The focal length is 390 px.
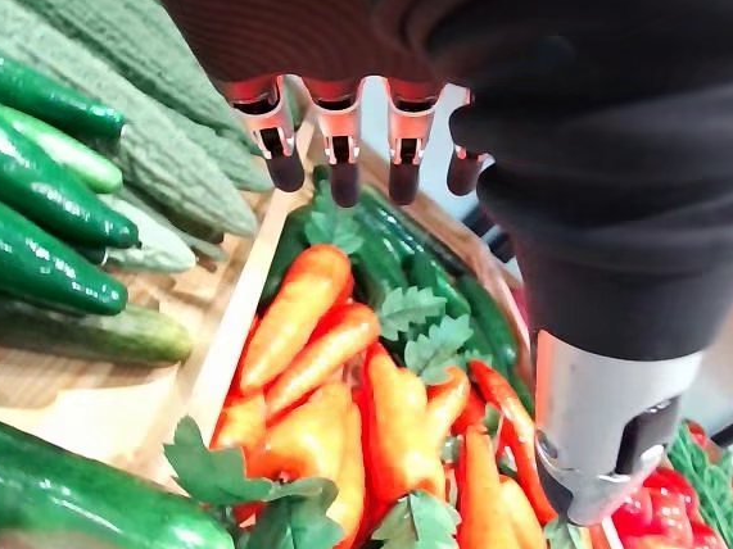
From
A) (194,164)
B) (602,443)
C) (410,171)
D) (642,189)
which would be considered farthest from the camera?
(194,164)

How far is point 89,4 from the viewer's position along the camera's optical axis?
251 mm

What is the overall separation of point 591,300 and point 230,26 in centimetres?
8.1

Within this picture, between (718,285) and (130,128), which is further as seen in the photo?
(130,128)

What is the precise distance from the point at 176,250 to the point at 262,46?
183mm

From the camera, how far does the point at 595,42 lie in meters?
0.043

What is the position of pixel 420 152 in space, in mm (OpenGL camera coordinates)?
(23, 51, -164)

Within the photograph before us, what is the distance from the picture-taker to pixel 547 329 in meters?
0.072

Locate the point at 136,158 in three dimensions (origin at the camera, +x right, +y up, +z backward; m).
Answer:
(-0.134, 0.068, -0.239)

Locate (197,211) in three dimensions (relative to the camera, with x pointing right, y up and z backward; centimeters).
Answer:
(-10.9, 4.1, -25.9)

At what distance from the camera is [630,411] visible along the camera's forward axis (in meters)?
0.070

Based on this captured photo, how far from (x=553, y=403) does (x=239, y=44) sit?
9.7 cm

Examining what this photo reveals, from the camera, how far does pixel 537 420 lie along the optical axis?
0.288 ft

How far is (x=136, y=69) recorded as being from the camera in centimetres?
26.4

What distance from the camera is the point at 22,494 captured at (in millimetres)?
117

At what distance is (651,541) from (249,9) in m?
0.525

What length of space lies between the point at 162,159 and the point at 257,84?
17.9 cm

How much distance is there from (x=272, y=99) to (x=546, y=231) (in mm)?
94

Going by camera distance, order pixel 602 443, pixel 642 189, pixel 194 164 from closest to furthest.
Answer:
pixel 642 189 → pixel 602 443 → pixel 194 164

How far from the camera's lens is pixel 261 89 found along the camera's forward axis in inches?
4.15

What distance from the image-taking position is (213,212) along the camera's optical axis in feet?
0.866

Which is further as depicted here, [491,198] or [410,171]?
[410,171]

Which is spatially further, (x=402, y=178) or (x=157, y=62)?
(x=157, y=62)
